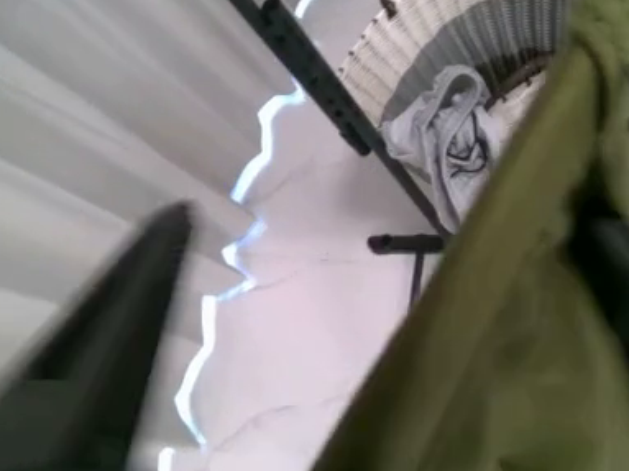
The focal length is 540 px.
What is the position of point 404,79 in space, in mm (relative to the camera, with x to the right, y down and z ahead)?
(179, -305, 1033)

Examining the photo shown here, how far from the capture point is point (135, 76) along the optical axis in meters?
1.178

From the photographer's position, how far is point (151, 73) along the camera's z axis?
47.82 inches

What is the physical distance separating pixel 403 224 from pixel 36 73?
81.9cm

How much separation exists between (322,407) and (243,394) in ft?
0.746

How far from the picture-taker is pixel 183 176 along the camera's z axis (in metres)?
1.307

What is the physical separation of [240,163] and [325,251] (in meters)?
0.387

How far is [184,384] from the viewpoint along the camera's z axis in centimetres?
140.1

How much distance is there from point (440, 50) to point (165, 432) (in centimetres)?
106.5

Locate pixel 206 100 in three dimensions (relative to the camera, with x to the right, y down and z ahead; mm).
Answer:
(-275, -345, 1374)

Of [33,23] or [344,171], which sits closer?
[33,23]

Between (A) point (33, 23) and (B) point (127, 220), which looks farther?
(B) point (127, 220)

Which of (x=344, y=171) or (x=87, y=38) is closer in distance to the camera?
(x=87, y=38)

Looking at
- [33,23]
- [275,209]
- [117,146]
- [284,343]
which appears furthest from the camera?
[275,209]

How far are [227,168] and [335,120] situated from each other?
0.774m

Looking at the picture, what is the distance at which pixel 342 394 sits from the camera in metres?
1.185

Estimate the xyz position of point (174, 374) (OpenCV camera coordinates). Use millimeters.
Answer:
(-351, 355, 1368)

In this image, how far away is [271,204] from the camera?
152.4cm

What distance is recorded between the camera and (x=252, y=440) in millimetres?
1267

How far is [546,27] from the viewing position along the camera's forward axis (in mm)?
1011

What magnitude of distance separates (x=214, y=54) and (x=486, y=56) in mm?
698

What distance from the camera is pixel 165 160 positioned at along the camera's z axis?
1.263 m

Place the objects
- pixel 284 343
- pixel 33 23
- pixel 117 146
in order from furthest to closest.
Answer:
pixel 284 343 → pixel 117 146 → pixel 33 23
